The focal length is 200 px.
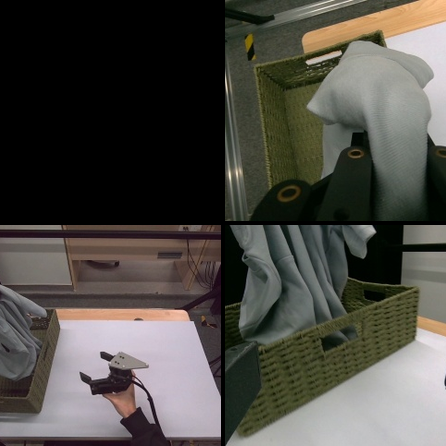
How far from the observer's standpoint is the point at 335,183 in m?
0.061

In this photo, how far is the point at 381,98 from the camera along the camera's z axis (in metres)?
0.078

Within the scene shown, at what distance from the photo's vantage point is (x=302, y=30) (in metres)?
1.325

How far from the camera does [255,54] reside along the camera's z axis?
53.31 inches

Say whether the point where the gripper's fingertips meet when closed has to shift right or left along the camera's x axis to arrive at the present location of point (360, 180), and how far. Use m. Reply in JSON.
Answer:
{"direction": "left", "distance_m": 0.020}

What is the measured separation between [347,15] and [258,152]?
3.258 feet

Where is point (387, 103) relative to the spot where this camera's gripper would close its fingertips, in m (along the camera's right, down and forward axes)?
(-0.007, -0.010, -0.035)

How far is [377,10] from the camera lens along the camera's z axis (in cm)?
124.2

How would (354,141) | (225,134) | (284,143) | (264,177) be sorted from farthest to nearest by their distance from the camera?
(225,134), (264,177), (284,143), (354,141)

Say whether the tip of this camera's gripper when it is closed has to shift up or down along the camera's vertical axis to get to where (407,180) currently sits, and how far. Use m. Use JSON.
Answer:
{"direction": "down", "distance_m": 0.018}

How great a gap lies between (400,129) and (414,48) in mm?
464

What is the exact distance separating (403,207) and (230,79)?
1469mm

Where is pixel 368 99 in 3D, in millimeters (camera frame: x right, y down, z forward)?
(13, -4, 80)

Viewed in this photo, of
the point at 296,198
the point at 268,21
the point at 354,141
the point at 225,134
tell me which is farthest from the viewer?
the point at 268,21

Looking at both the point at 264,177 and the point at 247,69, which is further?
the point at 247,69

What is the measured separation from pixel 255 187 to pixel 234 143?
10.95 inches

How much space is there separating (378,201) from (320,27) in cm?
136.0

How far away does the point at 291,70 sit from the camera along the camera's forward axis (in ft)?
1.464

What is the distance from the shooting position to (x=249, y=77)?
52.52 inches

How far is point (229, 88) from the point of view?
4.390ft

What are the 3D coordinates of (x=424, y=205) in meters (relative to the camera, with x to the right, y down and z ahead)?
(0.033, 0.035, 0.069)

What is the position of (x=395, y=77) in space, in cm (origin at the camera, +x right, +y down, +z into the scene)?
(2.6, -1.4, 8.3)

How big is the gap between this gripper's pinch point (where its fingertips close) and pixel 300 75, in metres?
0.380

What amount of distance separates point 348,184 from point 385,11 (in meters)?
0.574

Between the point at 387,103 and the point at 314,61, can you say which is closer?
the point at 387,103

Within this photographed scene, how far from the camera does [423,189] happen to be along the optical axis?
6.9 centimetres

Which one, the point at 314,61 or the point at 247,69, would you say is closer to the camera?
the point at 314,61
